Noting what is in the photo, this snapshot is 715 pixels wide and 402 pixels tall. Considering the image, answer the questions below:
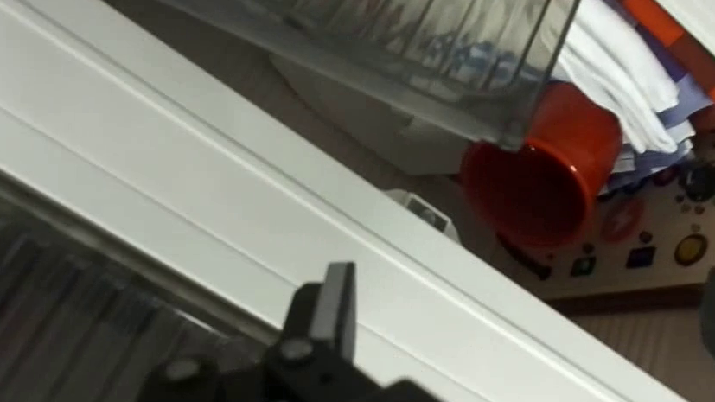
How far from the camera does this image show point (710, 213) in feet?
1.232

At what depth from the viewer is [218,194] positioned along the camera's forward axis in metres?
0.203

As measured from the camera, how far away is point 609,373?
0.250 m

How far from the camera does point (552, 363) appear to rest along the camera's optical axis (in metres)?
0.239

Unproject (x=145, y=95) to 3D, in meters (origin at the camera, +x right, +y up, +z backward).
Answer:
(-0.064, 0.032, -0.200)

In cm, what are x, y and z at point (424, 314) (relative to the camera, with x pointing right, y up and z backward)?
(2.4, -4.0, -22.2)

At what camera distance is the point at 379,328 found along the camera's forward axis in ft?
0.704

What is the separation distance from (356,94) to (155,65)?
0.984 feet

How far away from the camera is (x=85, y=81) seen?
194 mm

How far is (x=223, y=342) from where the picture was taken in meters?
0.201

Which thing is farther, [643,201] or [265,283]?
[643,201]

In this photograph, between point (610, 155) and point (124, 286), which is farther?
point (610, 155)

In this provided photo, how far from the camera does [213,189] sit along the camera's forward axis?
202 millimetres

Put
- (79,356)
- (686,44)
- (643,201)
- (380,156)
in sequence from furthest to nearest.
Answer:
1. (380,156)
2. (643,201)
3. (686,44)
4. (79,356)

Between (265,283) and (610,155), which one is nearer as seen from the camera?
(265,283)

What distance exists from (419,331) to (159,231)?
92 millimetres

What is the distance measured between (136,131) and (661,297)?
322 millimetres

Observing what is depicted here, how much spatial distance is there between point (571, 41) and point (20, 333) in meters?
0.308

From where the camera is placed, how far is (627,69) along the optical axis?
0.363 meters

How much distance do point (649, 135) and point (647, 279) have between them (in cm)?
9.3

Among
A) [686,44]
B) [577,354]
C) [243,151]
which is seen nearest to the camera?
[243,151]

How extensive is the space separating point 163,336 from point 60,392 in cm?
3.0

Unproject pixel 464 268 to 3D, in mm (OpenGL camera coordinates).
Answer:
(40, -25, -231)
